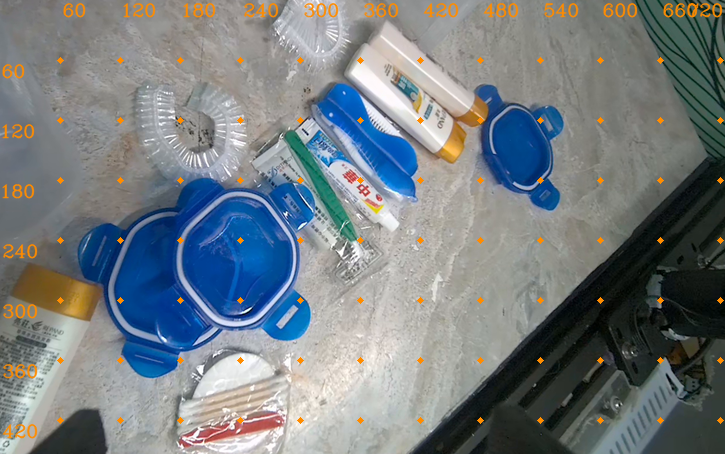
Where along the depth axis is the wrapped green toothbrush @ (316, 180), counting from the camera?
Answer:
11 inches.
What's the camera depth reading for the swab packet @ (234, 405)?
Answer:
The camera is 10 inches from the swab packet @ (234, 405).
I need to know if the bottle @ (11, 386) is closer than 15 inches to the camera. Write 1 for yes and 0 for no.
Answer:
1
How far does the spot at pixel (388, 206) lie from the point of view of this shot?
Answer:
13 inches, roughly.
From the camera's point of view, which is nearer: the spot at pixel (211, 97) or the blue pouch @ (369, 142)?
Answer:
The spot at pixel (211, 97) is closer.
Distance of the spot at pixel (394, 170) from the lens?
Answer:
13 inches.
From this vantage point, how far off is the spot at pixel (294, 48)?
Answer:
12 inches or so.
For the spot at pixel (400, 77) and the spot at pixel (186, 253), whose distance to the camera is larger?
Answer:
The spot at pixel (400, 77) is the farther one.
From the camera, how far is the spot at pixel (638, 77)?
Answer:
It's 22 inches away.
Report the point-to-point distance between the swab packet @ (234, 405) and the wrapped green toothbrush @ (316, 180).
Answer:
That's roughly 6 inches.
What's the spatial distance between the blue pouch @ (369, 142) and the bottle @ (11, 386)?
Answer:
Around 11 inches, point to point.
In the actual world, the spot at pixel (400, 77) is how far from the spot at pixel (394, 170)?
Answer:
Estimated: 3 inches.
